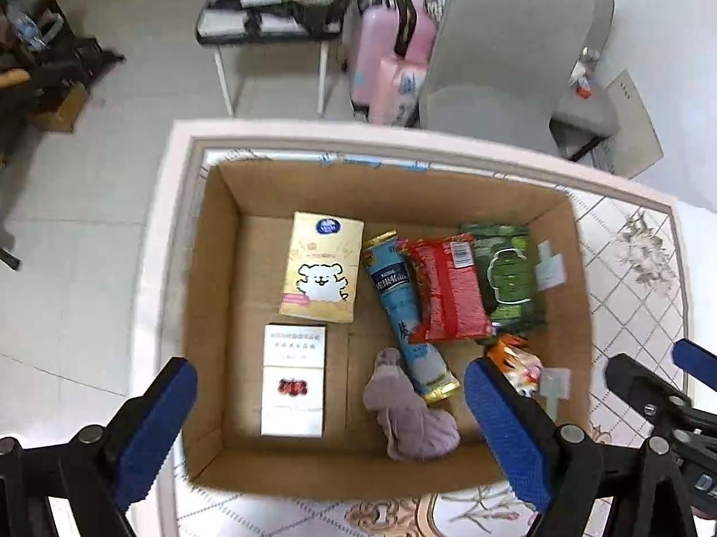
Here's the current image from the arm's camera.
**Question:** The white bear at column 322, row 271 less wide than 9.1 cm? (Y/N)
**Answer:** Y

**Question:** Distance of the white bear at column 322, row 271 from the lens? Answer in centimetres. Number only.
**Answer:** 30.7

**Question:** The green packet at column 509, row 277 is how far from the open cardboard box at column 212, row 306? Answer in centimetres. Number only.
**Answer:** 28.1

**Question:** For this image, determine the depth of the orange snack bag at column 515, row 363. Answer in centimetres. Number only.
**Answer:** 28.6

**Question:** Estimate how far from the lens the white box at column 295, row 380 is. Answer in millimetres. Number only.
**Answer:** 314

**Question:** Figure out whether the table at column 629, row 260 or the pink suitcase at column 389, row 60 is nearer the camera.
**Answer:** table

